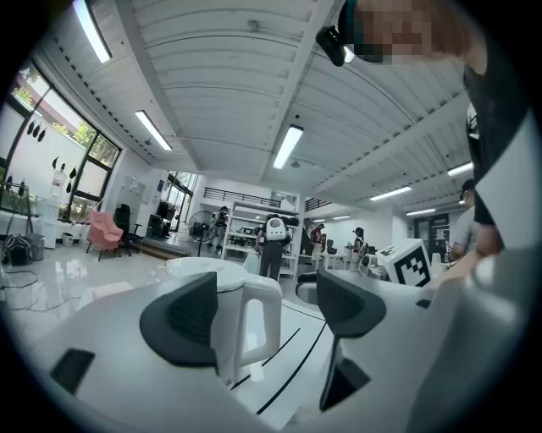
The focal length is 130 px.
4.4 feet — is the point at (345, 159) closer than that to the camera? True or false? False
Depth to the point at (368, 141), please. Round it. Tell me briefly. Maybe 6 feet.
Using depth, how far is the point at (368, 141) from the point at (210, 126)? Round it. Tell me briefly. Close to 9 feet.
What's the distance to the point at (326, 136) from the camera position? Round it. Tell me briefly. Depth: 6 feet.
